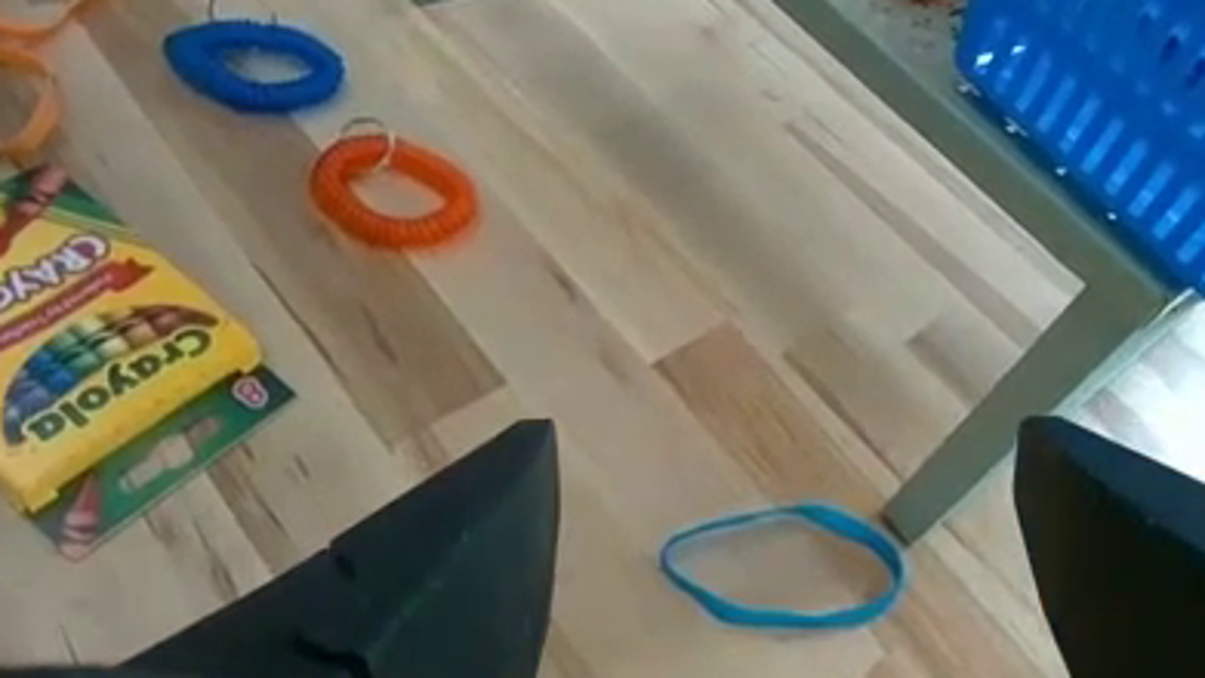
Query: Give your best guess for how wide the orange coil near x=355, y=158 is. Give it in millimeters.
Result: About 58 mm.
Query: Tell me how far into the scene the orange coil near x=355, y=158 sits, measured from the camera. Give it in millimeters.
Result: About 359 mm.
